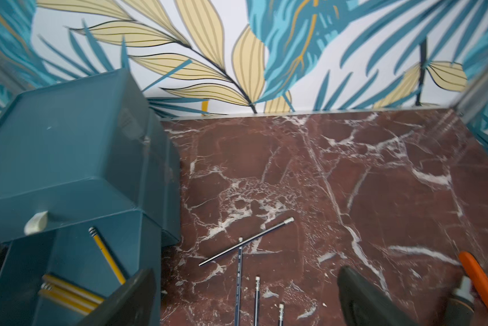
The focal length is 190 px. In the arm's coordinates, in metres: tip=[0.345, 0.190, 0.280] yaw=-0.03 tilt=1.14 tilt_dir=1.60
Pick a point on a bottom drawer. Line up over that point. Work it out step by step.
Bottom drawer: pixel (23, 317)
Going straight down, the gripper lands at: (264, 314)
Gap right in the picture ~ -0.316 m
Gap up in the picture ~ -0.010 m
Picture right, in the arm's axes = (cos(yaw), sin(yaw)) = (cos(-0.03), sin(-0.03)) = (1.000, -0.030)
Picture up, in the arm's axes = (-sin(yaw), cos(yaw)) = (0.030, 1.000)
Move = gap right * picture right + gap up * picture up = -0.316 * (1.000, -0.030) + (-0.010) * (0.030, 1.000) = (-0.316, -0.001) m
Target = tip + move = (0.345, 0.190) + (-0.316, -0.001) = (0.029, 0.189) m
Distance to move = sqrt((-0.316)**2 + (-0.001)**2) = 0.316 m
Lined up already (within 0.02 m)? 0.316 >= 0.02, so no
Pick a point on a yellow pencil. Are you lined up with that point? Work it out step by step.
Yellow pencil: pixel (93, 232)
Going straight down, the gripper lands at: (264, 314)
Gap right in the picture ~ -0.268 m
Gap up in the picture ~ 0.094 m
Picture right, in the arm's axes = (cos(yaw), sin(yaw)) = (cos(-0.03), sin(-0.03)) = (1.000, -0.030)
Picture up, in the arm's axes = (-sin(yaw), cos(yaw)) = (0.030, 1.000)
Move = gap right * picture right + gap up * picture up = -0.268 * (1.000, -0.030) + 0.094 * (0.030, 1.000) = (-0.265, 0.102) m
Target = tip + move = (0.345, 0.190) + (-0.265, 0.102) = (0.080, 0.292) m
Distance to move = sqrt((-0.265)**2 + 0.102**2) = 0.284 m
Lined up (within 0.02 m)? 0.284 >= 0.02, so no
